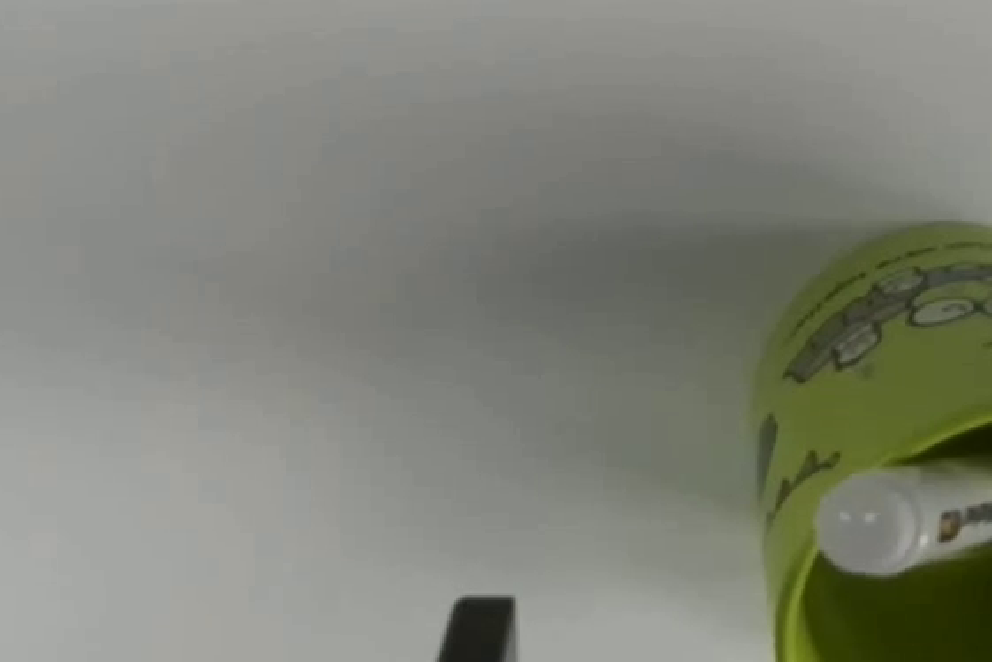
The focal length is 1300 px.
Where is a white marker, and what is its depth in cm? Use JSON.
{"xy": [959, 508], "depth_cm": 19.0}
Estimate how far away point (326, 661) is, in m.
0.333
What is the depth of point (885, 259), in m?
0.262
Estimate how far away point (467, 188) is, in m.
0.274
